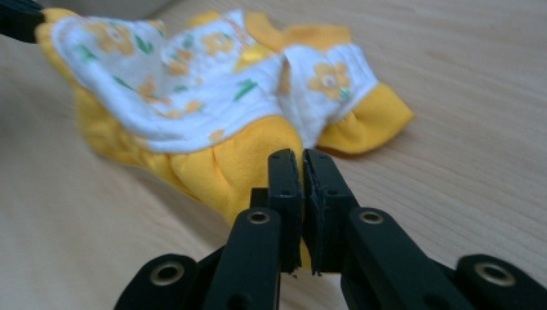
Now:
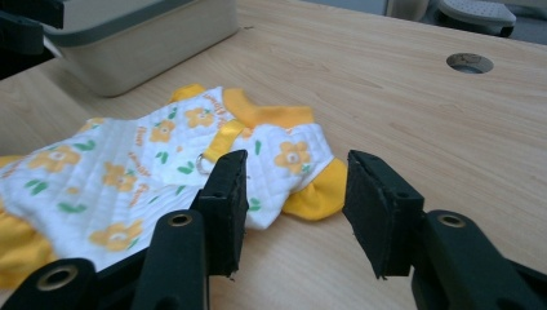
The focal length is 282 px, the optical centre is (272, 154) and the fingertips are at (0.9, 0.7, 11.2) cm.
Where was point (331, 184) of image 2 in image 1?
[377, 111]
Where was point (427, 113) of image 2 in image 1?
[475, 35]
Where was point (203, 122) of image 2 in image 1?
[222, 48]
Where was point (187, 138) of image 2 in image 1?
[207, 68]
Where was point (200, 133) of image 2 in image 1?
[220, 61]
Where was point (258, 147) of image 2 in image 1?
[288, 71]
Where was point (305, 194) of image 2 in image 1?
[343, 124]
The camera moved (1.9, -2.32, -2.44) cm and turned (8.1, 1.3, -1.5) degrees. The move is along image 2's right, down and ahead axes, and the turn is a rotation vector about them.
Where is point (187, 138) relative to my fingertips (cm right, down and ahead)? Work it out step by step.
In image 1: (207, 68)
Lens distortion: small
Corrected for the turn = (207, 68) rotated by (-8.1, -1.3, 1.5) degrees = (204, 108)
Shift in y = 108 − 138 = -30 px
Pixels from centre = 108 − 154 = -46 px
Depth = (focal length × move down − pixels from centre × move ahead) / shift = (282 × (-2.32) − (-46) × (-2.44)) / (-30) = (-654.24 − 112.24) / (-30) = -766.48 / (-30) = 25.5 cm
Right of the camera = (x − centre x) × depth / focal length = (187 − 272) × 25.5 / 282 = -7.7 cm
Down from the camera = (y − centre y) × depth / focal length = (138 − 154) × 25.5 / 282 = -1.4 cm
From the fingertips = (right, down, depth) − fingertips = (-7.7, -1.4, 25.5) − (0.9, 0.7, 11.2) = (-8.6, -2.1, 14.3) cm
Between the fingers? no
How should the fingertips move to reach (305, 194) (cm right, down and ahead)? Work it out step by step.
In image 1: (343, 124)
Lens distortion: small
Corrected for the turn = (343, 124) rotated by (-8.1, -1.3, 1.5) degrees = (336, 166)
Shift in x = 336 − 305 = 31 px
Pixels from centre = 336 − 272 = 64 px
Depth = (focal length × move right − pixels from centre × move ahead) / shift = (282 × 1.9 − 64 × (-2.44)) / 31 = (535.8 − (-156.16)) / 31 = 691.96 / 31 = 22.3 cm
Right of the camera = (x − centre x) × depth / focal length = (305 − 272) × 22.3 / 282 = 2.6 cm
Down from the camera = (y − centre y) × depth / focal length = (194 − 154) × 22.3 / 282 = 3.2 cm
From the fingertips = (right, down, depth) − fingertips = (2.6, 3.2, 22.3) − (0.9, 0.7, 11.2) = (1.7, 2.5, 11.1) cm
Between the fingers? no
